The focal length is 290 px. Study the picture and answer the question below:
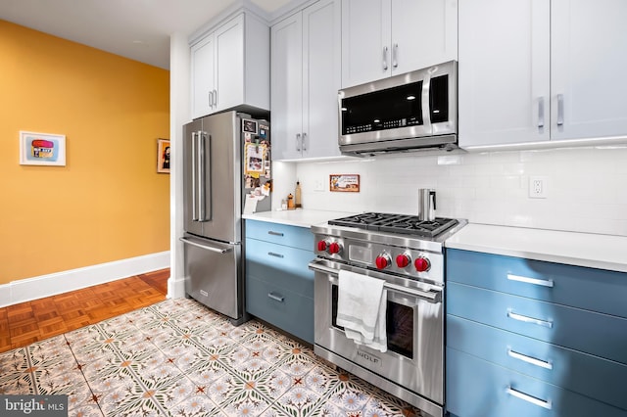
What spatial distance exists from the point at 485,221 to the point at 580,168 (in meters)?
0.54

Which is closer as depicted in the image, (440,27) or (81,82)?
(440,27)

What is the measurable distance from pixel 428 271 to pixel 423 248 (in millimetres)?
118

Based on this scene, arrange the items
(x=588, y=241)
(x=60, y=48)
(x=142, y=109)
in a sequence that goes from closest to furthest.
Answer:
(x=588, y=241)
(x=60, y=48)
(x=142, y=109)

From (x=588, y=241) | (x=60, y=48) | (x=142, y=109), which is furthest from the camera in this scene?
(x=142, y=109)

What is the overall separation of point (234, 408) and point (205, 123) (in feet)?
7.31

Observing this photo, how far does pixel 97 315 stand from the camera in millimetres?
2730

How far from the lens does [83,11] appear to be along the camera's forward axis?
2664 millimetres

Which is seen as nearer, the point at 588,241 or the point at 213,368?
the point at 588,241

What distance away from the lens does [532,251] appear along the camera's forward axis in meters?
1.20

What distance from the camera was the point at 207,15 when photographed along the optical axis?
2.72 m

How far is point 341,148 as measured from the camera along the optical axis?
2.16 meters

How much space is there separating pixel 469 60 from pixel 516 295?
4.12 ft

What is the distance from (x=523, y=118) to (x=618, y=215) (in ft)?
2.30

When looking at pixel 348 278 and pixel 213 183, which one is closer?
pixel 348 278

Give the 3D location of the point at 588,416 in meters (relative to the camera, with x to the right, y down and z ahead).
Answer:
(1.05, 0.80, 1.13)

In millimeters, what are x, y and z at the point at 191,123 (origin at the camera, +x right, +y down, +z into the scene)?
(-1191, -828, 2879)

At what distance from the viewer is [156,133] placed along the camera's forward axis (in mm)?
4020

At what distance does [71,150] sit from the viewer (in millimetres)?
3295

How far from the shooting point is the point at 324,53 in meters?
2.27

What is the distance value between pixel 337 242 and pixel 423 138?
81 cm

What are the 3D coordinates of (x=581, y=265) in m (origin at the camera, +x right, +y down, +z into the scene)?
(1.01, 0.22, 1.11)

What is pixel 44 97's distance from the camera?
3.10 meters
